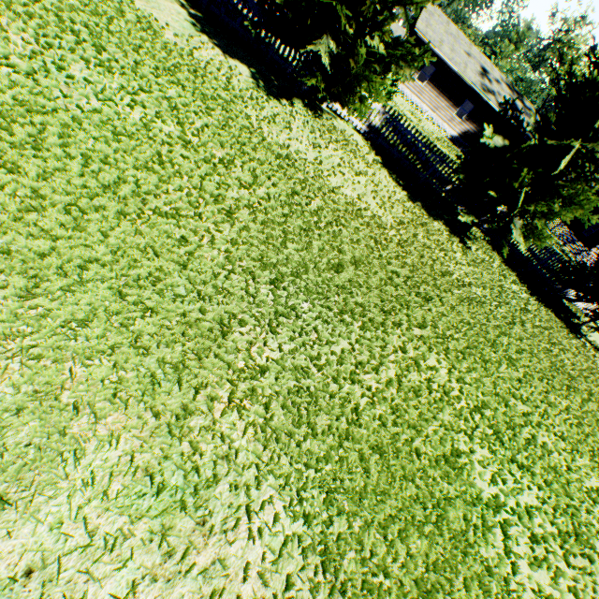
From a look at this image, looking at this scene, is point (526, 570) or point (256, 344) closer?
point (256, 344)

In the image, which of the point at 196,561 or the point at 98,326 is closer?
the point at 196,561

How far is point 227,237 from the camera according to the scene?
4.24 m

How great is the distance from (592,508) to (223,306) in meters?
7.38

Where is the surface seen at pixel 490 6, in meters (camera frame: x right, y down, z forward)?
(49.45, -75.80, 77.38)

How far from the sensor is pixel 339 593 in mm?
2488

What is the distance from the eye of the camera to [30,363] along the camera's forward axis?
220cm

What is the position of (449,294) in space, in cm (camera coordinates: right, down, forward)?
(363, -12, 724)

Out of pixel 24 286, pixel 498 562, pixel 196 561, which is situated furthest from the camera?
pixel 498 562

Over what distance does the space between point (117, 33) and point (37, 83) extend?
303cm

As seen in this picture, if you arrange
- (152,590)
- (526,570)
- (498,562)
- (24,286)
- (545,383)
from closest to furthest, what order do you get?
(152,590), (24,286), (498,562), (526,570), (545,383)

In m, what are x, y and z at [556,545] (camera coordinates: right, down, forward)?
(3.68, 3.52, 4.29)

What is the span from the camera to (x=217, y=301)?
11.3 ft

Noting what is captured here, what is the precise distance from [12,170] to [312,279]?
142 inches

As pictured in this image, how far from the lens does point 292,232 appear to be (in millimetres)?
5121

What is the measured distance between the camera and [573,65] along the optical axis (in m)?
45.2

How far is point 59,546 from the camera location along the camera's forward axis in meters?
1.83

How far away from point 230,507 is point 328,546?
942 mm

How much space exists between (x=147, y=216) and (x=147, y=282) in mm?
980

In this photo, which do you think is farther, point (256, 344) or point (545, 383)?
point (545, 383)

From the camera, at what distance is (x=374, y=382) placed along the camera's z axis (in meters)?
4.17

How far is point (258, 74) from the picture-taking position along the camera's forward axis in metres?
9.20

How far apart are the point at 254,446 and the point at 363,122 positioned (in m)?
12.1
